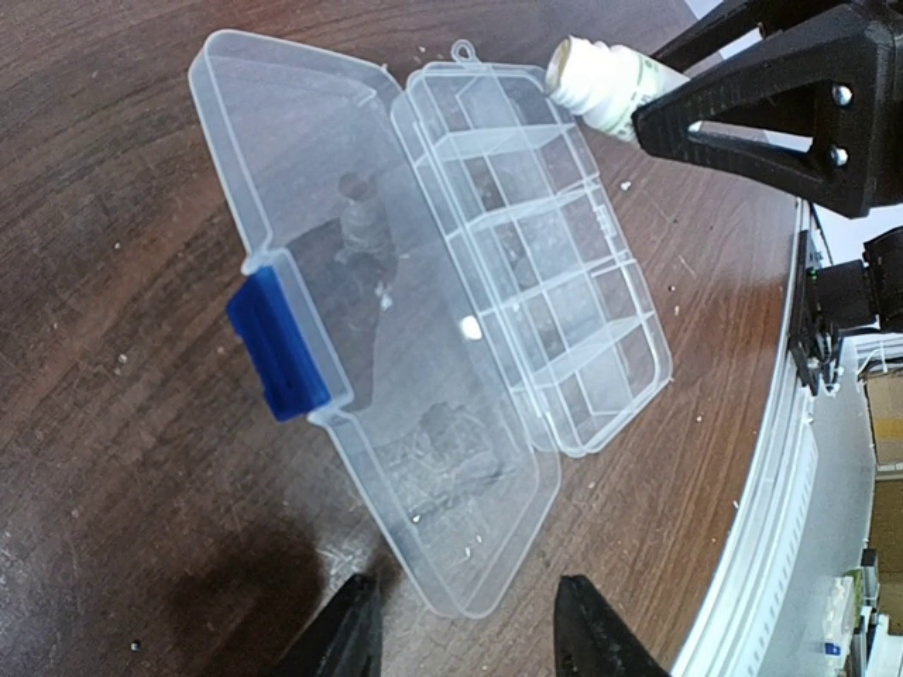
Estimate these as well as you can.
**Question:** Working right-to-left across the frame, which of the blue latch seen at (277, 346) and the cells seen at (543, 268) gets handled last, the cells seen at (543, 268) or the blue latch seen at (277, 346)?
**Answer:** The blue latch

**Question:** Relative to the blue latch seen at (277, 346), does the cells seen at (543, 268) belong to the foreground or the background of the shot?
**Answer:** The background

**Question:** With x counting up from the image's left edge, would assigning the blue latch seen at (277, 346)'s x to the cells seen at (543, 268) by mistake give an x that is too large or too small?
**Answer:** Too small

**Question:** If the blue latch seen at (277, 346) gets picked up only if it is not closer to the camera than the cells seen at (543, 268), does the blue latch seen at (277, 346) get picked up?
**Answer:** No

